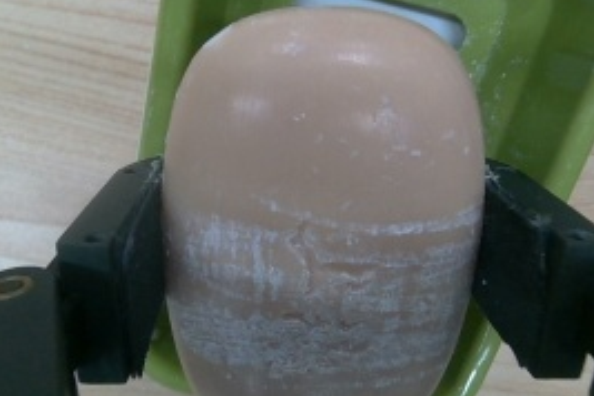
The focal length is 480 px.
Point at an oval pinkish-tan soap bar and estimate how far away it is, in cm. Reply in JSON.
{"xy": [323, 181], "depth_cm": 7.0}
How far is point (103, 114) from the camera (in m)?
0.14
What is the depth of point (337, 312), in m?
0.08
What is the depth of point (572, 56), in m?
0.10
